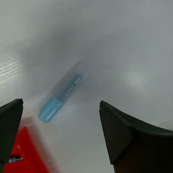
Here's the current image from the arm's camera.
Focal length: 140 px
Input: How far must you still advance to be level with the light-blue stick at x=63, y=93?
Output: about 6.0 centimetres
